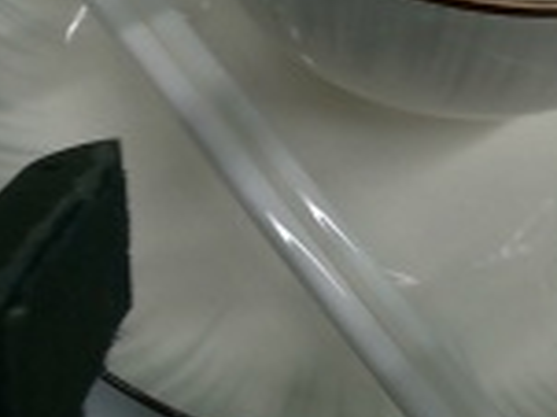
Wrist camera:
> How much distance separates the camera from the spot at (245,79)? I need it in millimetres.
182 mm
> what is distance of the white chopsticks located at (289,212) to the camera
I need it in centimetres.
13.3 cm
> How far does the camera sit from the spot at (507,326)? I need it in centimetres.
15.5 cm
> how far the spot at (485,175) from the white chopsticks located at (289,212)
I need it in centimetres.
5.7 cm
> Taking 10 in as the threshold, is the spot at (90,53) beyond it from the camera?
no
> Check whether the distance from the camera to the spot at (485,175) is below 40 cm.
yes
